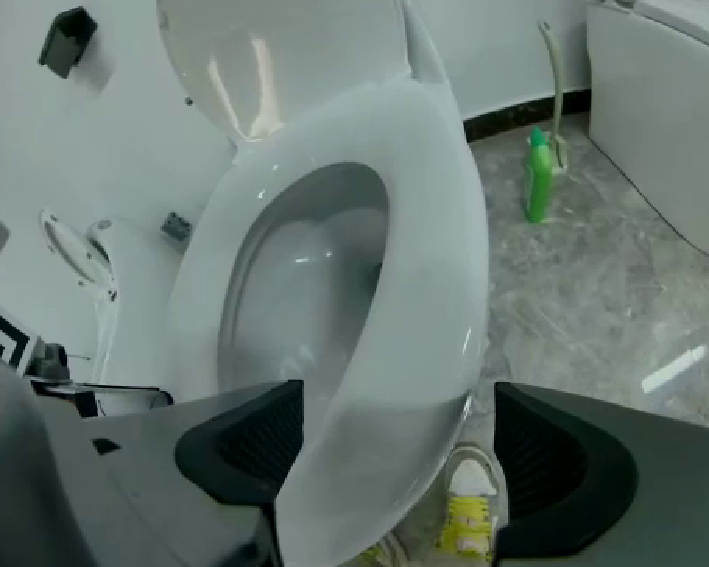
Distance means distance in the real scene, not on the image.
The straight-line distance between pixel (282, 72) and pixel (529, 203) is 548 millimetres.
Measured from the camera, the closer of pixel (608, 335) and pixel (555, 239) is pixel (608, 335).
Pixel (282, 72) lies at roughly 265 millimetres from the camera.
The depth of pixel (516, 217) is 487 millimetres.
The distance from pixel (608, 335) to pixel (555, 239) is 247 millimetres.
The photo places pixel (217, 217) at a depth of 299 millimetres.
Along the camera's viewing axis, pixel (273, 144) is 312 millimetres out.
